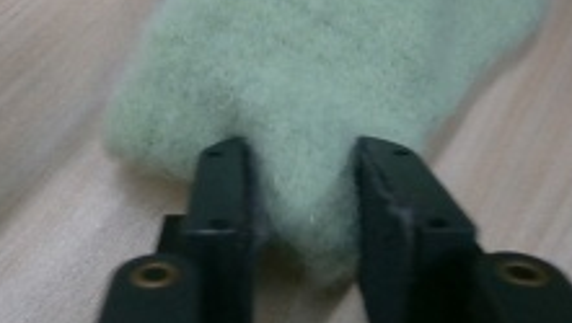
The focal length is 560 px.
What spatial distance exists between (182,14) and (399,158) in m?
0.046

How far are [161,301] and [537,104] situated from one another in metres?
0.107

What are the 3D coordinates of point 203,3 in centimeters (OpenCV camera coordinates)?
(-1.5, -2.9, 10.1)

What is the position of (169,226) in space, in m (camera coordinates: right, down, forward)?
(-0.018, 0.010, 0.086)

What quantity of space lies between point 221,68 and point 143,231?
3.8cm

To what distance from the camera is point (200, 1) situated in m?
0.102

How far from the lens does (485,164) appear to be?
5.01 inches

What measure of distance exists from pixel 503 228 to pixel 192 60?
0.243 ft

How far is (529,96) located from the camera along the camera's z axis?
0.446 feet

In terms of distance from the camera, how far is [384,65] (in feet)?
0.340

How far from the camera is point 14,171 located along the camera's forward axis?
0.374 feet

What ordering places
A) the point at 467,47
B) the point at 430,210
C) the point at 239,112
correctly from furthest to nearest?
the point at 467,47
the point at 239,112
the point at 430,210

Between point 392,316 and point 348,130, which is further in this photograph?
point 348,130

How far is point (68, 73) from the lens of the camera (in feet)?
0.408

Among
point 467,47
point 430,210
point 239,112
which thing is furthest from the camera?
point 467,47

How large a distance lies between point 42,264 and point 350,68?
7.0cm

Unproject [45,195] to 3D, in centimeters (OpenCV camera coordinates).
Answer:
(-4.9, 0.7, 11.3)

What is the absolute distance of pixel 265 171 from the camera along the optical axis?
92mm

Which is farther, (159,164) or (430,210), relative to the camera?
(159,164)

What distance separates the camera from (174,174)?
0.097 metres

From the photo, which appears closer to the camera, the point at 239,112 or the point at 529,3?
the point at 239,112

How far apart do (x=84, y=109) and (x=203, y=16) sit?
3.9 cm

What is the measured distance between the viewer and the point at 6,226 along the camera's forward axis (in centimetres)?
11.0
